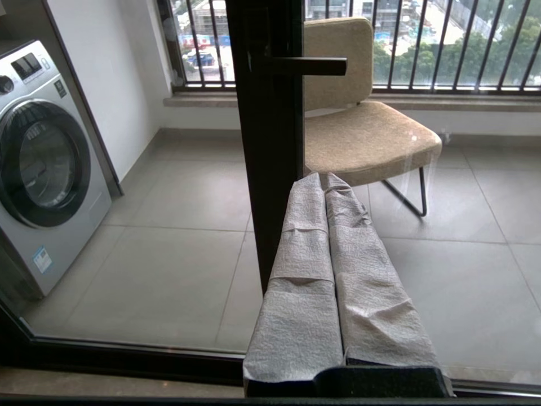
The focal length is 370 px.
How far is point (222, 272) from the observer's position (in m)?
1.533

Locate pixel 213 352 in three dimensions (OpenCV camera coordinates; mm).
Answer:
(-177, 477, 1163)

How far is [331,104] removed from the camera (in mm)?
1760

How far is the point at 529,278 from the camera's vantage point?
136.4cm

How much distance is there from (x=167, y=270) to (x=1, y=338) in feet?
1.879

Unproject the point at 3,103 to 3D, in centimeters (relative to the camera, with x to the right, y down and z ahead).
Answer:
(-86.3, -32.2, 124.3)

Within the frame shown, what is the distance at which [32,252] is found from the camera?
1372 millimetres

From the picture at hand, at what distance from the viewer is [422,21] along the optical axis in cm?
183.5

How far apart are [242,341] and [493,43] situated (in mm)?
1902

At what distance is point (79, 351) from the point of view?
122.3 centimetres

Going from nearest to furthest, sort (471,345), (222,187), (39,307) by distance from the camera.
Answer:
(471,345), (39,307), (222,187)

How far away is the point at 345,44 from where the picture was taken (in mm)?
1640

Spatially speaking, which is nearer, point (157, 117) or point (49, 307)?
point (49, 307)

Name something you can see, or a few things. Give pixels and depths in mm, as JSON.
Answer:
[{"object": "black lever handle", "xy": [305, 66], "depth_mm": 440}, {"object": "small blue-and-white sticker", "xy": [42, 259], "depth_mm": 1421}]

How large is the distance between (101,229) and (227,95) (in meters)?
1.001

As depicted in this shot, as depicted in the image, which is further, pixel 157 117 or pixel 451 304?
pixel 157 117

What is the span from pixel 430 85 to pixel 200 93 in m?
1.318

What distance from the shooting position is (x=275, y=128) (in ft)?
1.708
